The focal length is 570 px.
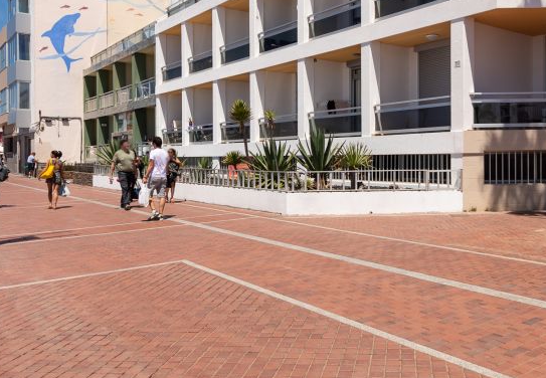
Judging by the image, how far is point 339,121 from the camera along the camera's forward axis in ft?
59.0

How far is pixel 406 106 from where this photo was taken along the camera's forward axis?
15451 mm

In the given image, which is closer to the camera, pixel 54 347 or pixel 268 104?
pixel 54 347

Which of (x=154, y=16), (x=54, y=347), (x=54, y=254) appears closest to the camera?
(x=54, y=347)

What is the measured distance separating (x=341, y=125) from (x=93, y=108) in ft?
95.5

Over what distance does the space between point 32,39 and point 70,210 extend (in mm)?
29843

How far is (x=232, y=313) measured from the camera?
577 cm

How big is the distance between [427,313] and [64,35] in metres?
43.0

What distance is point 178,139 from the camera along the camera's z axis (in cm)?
2959

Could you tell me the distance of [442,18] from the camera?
14.0 m

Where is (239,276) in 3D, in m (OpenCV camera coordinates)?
(-0.37, 1.10, 7.37)

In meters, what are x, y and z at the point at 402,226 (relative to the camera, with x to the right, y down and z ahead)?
(2.68, 0.75, 11.37)

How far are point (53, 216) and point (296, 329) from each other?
11920 millimetres

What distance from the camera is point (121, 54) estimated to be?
36618 millimetres

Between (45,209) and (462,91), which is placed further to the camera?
(45,209)

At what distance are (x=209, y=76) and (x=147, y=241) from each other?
644 inches

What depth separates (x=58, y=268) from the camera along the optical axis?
8439mm

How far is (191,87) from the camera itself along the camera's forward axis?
2841 cm

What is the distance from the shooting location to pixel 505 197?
42.8 ft

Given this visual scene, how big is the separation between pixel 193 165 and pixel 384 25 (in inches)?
536

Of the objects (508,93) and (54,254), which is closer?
(54,254)

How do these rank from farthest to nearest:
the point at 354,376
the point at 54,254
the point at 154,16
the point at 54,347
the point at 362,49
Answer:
the point at 154,16, the point at 362,49, the point at 54,254, the point at 54,347, the point at 354,376

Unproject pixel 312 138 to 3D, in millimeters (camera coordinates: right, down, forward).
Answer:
(1098, -1344, 14851)
